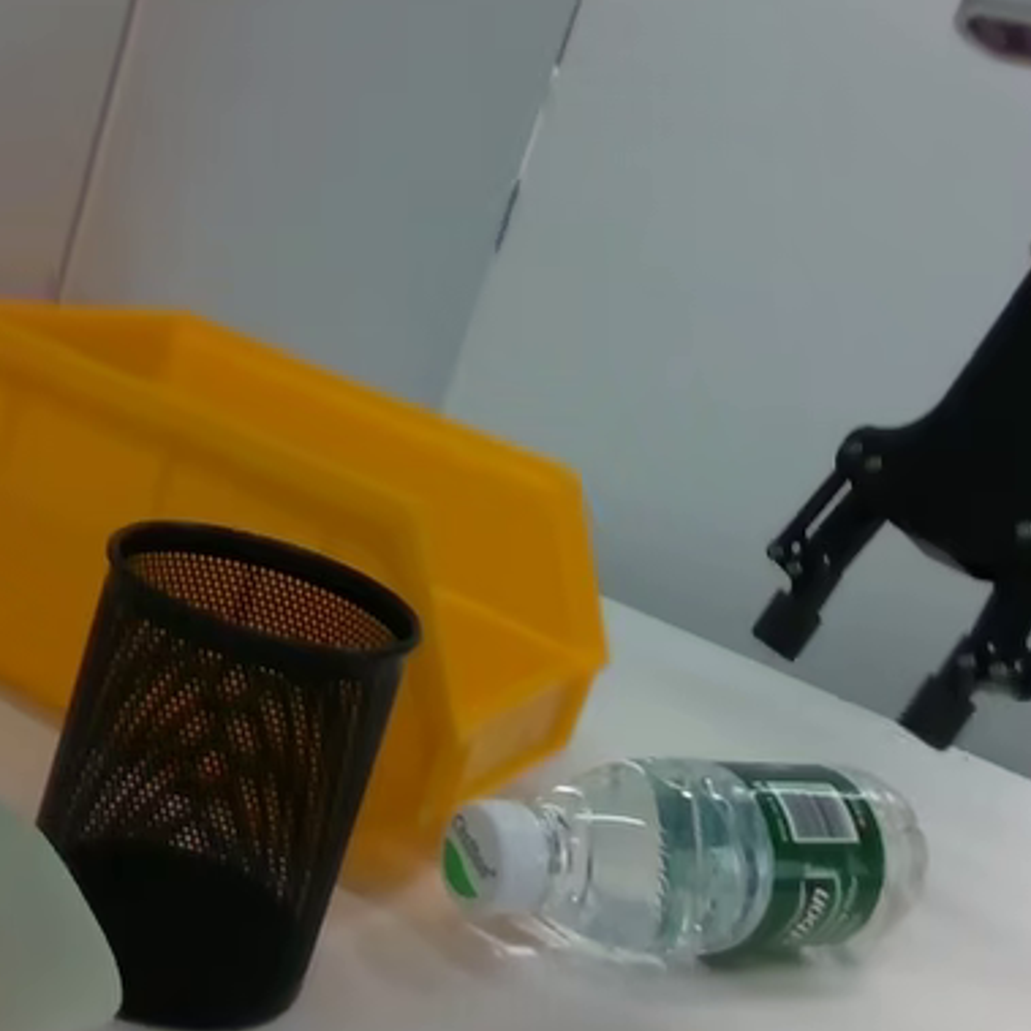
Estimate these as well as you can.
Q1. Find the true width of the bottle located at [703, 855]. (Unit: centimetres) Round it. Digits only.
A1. 6

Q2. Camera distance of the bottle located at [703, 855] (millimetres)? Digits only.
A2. 499

